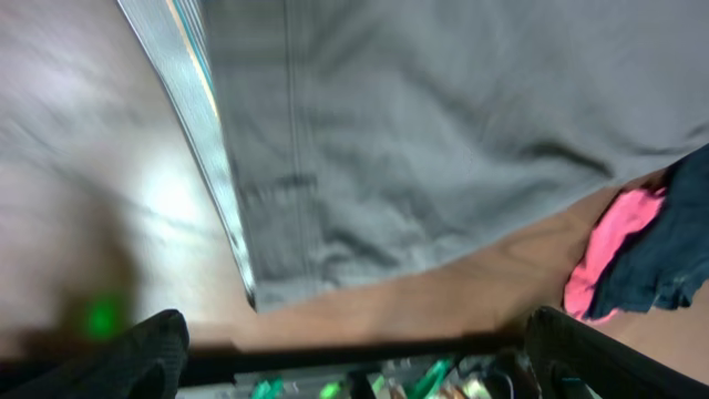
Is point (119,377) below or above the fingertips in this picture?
below
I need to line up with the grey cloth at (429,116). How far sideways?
4.9 centimeters to the right
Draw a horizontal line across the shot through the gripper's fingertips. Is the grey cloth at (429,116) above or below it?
above
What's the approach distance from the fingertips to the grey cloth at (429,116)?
17.1 centimeters
